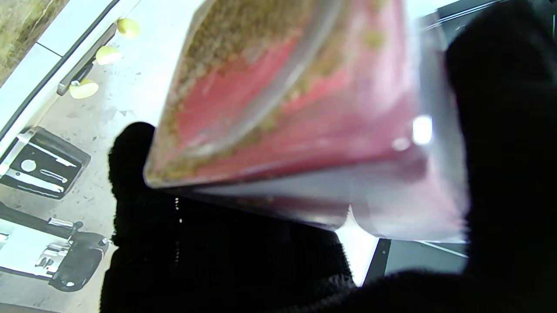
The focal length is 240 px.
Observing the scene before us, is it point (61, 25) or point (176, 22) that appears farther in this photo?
point (176, 22)

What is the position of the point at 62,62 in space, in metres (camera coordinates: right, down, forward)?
(-0.386, -0.173, 0.436)

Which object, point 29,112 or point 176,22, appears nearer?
point 29,112

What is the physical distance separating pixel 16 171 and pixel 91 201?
0.122 m

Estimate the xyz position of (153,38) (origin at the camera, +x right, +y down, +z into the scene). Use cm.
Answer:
(-25.8, -25.9, 52.4)

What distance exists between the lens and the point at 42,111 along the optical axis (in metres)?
0.419

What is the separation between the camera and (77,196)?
44.1 centimetres

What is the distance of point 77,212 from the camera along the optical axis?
44.1 cm

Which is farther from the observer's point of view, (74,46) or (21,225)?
(74,46)

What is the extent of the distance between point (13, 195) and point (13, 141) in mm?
94

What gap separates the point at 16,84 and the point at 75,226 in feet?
0.870

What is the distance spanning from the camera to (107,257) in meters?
0.468

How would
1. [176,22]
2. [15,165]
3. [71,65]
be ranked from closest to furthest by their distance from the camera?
[15,165], [71,65], [176,22]

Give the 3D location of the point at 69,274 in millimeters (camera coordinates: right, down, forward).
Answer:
(-377, 225, 439)

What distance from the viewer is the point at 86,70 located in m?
0.455

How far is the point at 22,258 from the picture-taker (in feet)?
1.325

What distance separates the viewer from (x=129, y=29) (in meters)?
0.502

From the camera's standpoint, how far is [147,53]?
51.5 cm

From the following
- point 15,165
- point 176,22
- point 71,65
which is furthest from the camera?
point 176,22

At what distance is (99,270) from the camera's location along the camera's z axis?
1.520 ft

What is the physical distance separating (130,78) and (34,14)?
20.4 centimetres

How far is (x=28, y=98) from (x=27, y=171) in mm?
126

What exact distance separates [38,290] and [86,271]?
7.4 cm
